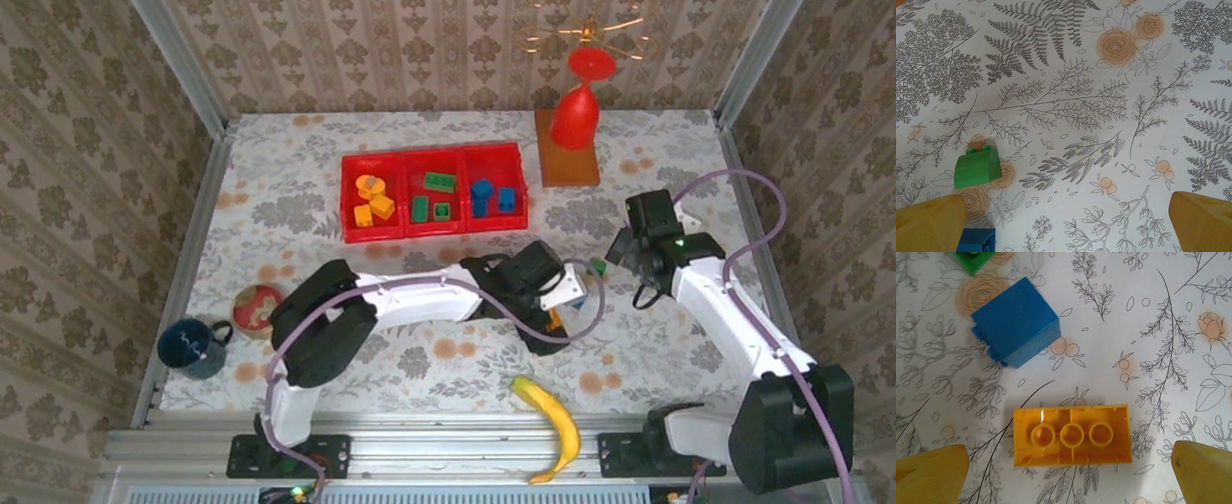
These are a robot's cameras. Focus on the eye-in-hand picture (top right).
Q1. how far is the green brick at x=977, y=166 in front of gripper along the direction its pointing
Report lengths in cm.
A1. 8.0 cm

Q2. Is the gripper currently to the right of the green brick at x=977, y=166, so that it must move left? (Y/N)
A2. Y

